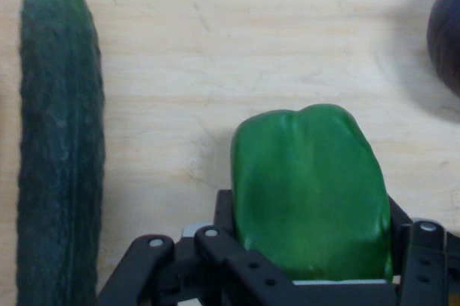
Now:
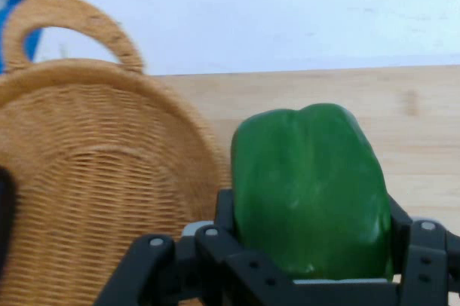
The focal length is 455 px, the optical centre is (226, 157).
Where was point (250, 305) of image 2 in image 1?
on the gripper
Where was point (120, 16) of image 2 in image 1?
out of view
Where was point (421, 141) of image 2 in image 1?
[275, 12]
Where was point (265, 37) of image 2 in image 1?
out of view
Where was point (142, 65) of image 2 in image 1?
out of view
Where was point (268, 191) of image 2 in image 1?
moved
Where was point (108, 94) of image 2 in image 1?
out of view
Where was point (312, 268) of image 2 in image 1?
moved
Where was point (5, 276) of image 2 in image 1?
out of view
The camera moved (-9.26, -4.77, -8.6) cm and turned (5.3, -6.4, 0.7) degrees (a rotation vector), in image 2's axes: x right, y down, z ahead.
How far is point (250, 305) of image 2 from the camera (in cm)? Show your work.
In image 1: it moves with the camera, so can't triangulate
Estimated depth: about 10.7 cm
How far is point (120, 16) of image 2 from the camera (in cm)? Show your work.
In image 1: out of view, so can't triangulate
Estimated depth: about 45.0 cm
